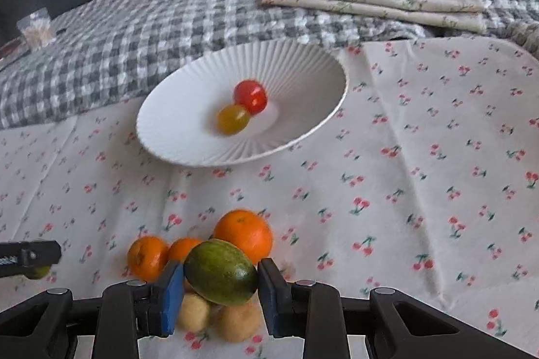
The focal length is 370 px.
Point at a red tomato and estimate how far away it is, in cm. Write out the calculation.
Pixel: (249, 94)
Endpoints: (237, 85), (266, 106)
Size in the image = sqrt((266 - 237)^2 + (106 - 85)^2) = 36 px
Actual size: about 3.6 cm
Depth = focal length * actual size / size in the image = 370 * 3.6 / 36 = 37.0 cm
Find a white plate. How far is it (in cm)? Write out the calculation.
Pixel: (306, 84)
Endpoints: (137, 132), (346, 74)
Size in the image = sqrt((346 - 137)^2 + (132 - 74)^2) = 217 px
Actual size: about 20.8 cm
Depth = focal length * actual size / size in the image = 370 * 20.8 / 217 = 35.5 cm
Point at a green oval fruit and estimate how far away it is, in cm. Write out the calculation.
Pixel: (220, 273)
Endpoints: (190, 251), (252, 295)
Size in the image = sqrt((252 - 190)^2 + (295 - 251)^2) = 76 px
Actual size: about 2.9 cm
Depth = focal length * actual size / size in the image = 370 * 2.9 / 76 = 14.1 cm
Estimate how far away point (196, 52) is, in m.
0.452
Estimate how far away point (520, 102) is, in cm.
25.5
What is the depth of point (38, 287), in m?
0.296
